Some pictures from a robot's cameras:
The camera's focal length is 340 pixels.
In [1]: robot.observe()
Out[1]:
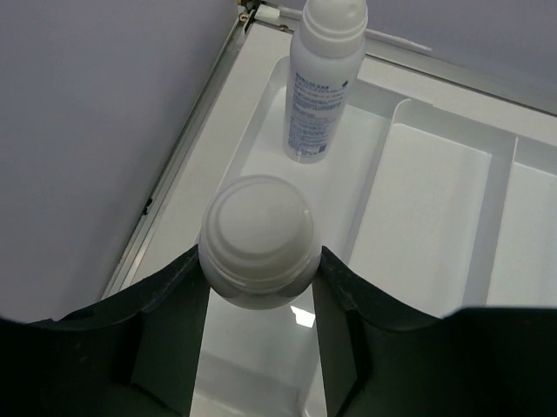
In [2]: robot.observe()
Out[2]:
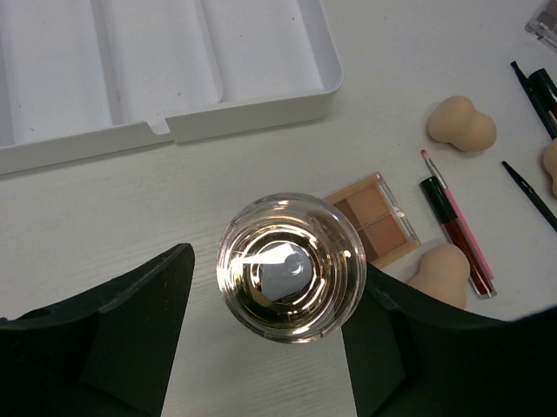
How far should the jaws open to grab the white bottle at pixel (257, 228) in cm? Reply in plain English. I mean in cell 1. Probably around 3.8cm.
